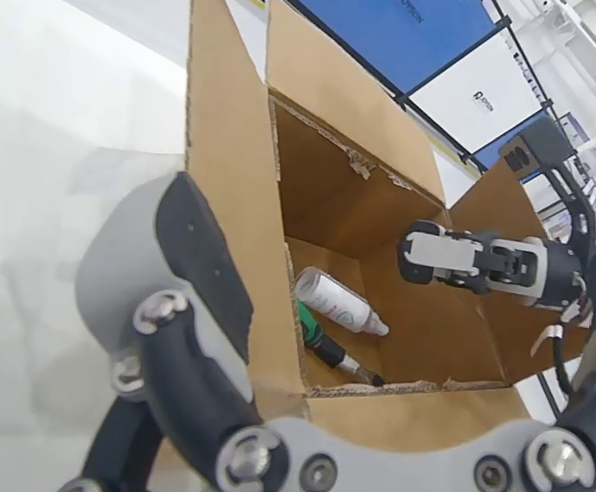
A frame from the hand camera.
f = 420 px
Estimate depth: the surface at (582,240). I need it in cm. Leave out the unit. 28.0
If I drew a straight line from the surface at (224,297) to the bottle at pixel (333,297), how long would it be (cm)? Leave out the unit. 36.7
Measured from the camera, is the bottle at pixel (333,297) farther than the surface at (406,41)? no
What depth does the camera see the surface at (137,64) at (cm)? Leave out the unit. 48.0
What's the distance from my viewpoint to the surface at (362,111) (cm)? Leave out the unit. 42.9
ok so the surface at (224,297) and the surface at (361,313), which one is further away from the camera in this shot surface at (361,313)
